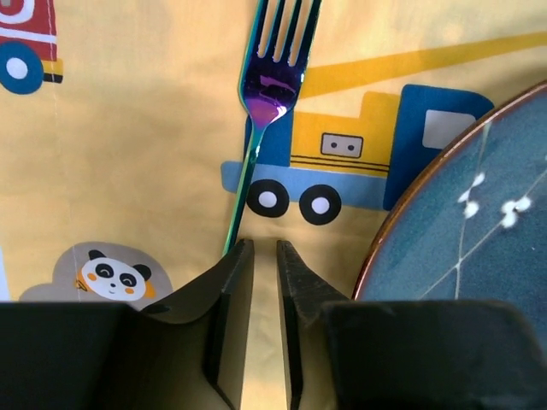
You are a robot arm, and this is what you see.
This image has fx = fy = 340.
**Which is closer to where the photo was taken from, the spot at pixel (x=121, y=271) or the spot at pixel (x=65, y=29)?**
The spot at pixel (x=65, y=29).

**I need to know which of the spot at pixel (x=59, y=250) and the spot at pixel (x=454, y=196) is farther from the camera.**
The spot at pixel (x=59, y=250).

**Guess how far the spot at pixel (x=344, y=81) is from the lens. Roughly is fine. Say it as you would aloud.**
One hundred twenty-seven millimetres.

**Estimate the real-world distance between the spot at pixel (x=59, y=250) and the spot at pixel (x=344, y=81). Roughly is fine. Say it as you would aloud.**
One hundred forty-three millimetres.

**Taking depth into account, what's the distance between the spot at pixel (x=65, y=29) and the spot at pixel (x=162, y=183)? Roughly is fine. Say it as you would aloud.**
Sixty-six millimetres.

